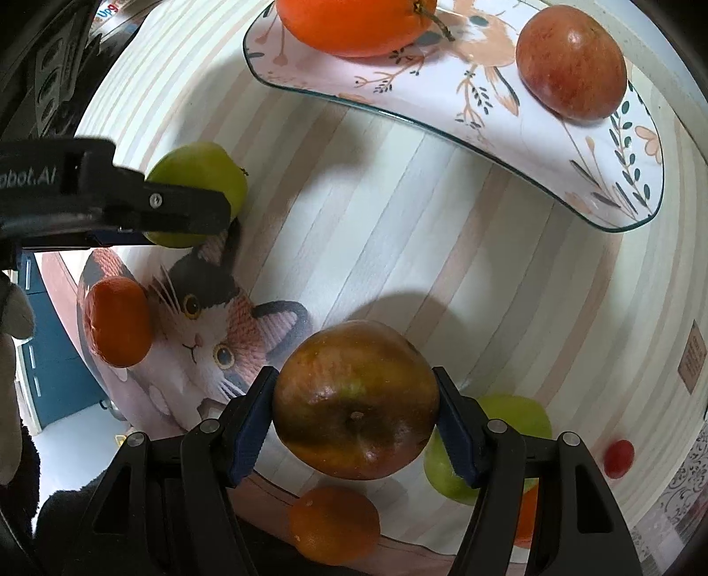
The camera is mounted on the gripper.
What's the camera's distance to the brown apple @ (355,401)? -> 8.4cm
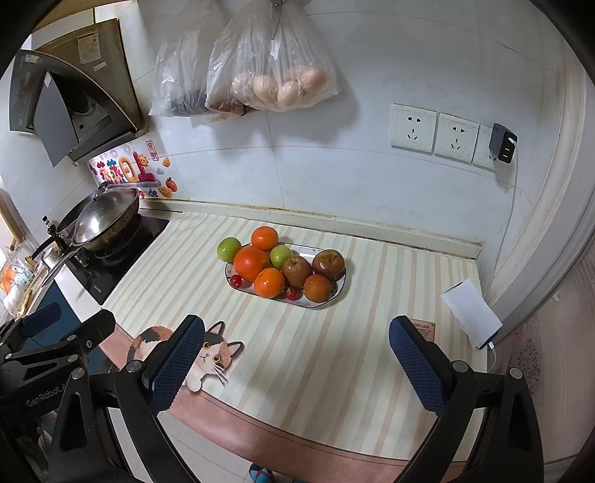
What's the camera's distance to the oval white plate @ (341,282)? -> 46.2cm
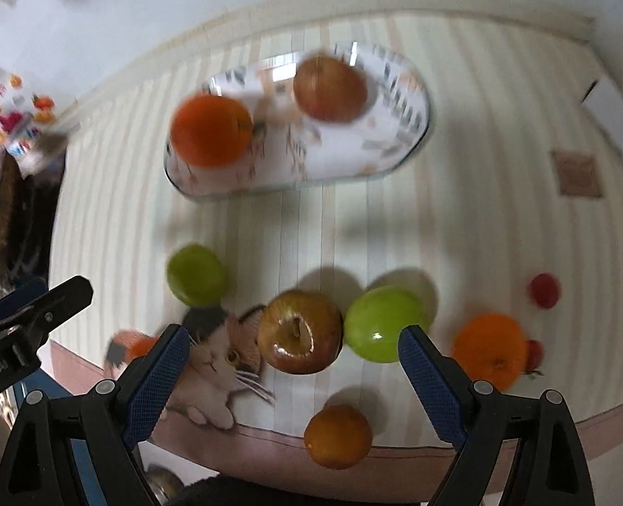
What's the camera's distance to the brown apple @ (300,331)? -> 18.8cm
